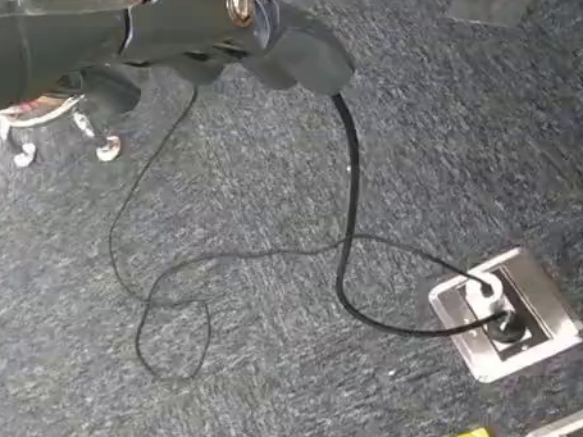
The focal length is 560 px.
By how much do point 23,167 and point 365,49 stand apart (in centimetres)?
68.8

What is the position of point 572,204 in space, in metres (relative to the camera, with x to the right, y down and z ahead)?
(0.309, -0.014, 0.681)

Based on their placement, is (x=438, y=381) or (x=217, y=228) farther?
(x=217, y=228)

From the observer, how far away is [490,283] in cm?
65.4

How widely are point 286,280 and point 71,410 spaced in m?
0.389

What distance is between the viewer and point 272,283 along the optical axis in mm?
766

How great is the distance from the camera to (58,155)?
3.416 feet

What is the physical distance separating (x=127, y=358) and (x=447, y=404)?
0.446 m

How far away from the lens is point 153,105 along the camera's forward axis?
3.294 ft

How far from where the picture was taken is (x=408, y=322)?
2.240 feet

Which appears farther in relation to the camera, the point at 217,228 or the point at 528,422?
the point at 217,228

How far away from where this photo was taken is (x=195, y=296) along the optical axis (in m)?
0.800

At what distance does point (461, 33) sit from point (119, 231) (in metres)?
0.593

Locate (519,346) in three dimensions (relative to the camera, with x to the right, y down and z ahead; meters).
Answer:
(0.240, 0.138, 0.631)

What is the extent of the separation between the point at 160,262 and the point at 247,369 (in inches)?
9.21

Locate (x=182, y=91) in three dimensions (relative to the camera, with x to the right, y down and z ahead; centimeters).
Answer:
(-19.6, -22.6, 99.0)

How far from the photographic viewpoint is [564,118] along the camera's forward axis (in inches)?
28.71

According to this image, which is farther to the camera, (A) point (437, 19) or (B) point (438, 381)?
(A) point (437, 19)

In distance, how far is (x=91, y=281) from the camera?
883 mm

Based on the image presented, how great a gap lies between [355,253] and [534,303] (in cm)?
21.1

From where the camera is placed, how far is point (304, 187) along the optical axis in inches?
32.10
